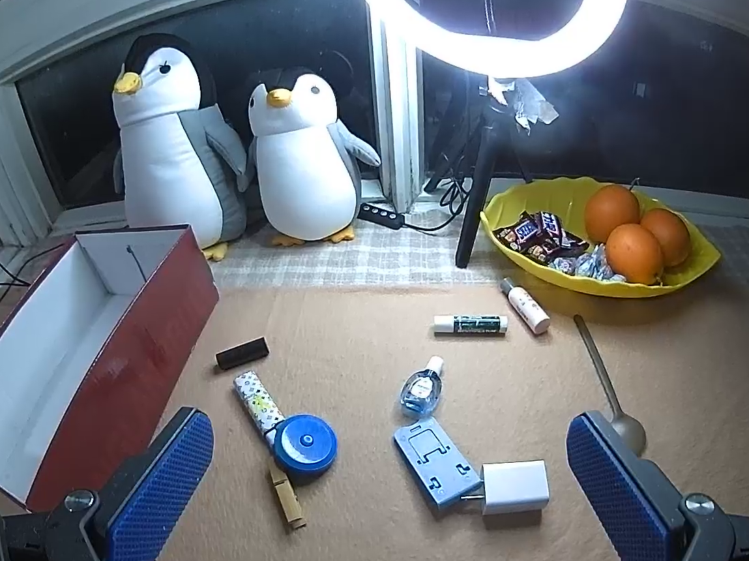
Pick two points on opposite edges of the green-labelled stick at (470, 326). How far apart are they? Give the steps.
Actual size ≈ 7.3 cm
Edge pixels: (432, 326), (507, 326)
Apparent size = 507 − 432 = 75 px
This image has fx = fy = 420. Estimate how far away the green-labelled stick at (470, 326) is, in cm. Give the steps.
Distance = focal length × actual size ÷ apparent size = 420 × 7.3 ÷ 75 = 40.9 cm
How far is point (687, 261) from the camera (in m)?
0.428
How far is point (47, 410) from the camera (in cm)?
33.9
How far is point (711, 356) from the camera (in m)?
0.350
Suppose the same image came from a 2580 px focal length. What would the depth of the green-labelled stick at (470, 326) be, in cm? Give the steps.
Distance = focal length × actual size ÷ apparent size = 2580 × 7.3 ÷ 75 = 251.1 cm
